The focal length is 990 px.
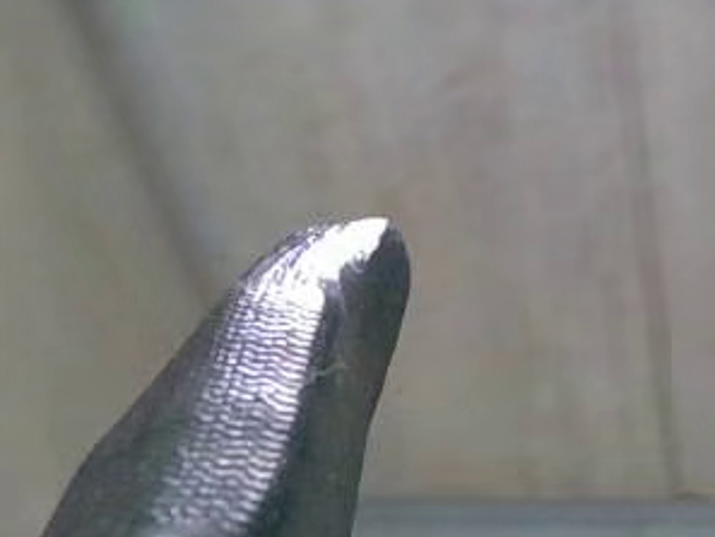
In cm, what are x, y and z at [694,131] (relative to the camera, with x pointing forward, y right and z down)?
(73.0, 26.2, -10.6)

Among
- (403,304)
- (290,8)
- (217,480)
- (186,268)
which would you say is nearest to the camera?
(217,480)

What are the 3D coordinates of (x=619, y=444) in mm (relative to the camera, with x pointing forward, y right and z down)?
(983, 266, 179)

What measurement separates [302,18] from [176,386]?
28.77 inches

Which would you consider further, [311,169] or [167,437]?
[311,169]

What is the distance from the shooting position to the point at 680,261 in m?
0.816

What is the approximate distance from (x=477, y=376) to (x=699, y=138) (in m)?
0.347

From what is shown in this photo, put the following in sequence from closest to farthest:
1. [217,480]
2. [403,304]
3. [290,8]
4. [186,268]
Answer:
[217,480] < [403,304] < [290,8] < [186,268]

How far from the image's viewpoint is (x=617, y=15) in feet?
2.253

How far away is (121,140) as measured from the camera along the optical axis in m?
0.855

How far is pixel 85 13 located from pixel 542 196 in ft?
1.314

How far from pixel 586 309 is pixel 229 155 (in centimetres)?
34.6

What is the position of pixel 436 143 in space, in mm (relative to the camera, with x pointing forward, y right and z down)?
(808, 66, -104)

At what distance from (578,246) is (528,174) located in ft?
0.279

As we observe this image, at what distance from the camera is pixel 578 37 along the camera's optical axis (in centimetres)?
70.6

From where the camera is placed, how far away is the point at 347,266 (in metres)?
0.087

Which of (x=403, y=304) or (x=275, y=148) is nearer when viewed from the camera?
(x=403, y=304)

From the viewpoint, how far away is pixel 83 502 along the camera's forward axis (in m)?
0.066

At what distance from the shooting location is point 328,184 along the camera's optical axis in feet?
2.847

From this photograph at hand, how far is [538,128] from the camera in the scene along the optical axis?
76.9 cm

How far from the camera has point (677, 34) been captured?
68.2 cm

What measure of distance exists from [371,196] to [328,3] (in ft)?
0.596
